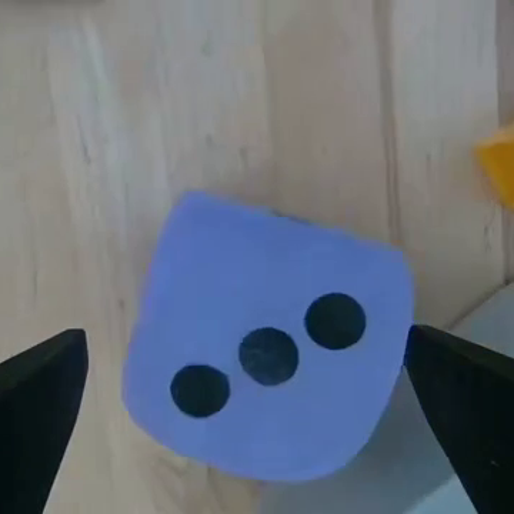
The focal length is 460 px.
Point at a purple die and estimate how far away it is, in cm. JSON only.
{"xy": [267, 354], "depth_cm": 13.0}
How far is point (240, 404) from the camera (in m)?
0.133
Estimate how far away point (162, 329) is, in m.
0.132
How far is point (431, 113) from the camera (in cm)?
19.2
